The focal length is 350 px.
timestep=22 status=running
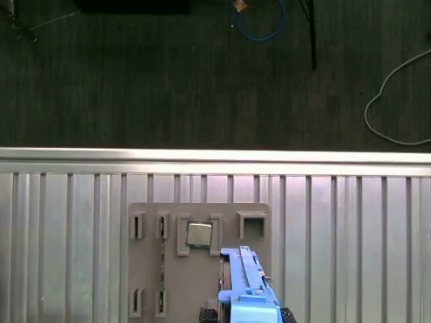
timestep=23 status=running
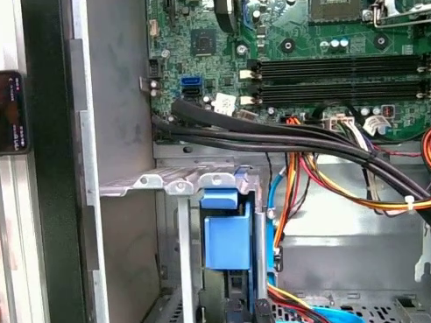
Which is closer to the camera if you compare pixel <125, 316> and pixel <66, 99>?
pixel <66, 99>
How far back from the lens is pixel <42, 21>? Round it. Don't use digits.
sixteen centimetres
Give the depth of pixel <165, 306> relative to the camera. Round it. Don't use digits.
twenty-nine centimetres
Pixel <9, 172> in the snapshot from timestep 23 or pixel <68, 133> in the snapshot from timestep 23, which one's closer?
pixel <68, 133> in the snapshot from timestep 23
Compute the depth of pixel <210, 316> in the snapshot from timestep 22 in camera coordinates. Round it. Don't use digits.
fourteen centimetres
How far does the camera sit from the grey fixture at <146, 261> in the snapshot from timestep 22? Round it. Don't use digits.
fifty centimetres
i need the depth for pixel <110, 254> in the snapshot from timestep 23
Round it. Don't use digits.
twenty-three centimetres
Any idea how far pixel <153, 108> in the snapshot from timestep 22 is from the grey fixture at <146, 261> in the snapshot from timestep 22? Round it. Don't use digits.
ninety-three centimetres
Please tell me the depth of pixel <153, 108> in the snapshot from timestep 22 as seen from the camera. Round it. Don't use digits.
one hundred thirty-six centimetres
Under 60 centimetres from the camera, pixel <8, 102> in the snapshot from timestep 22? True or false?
false
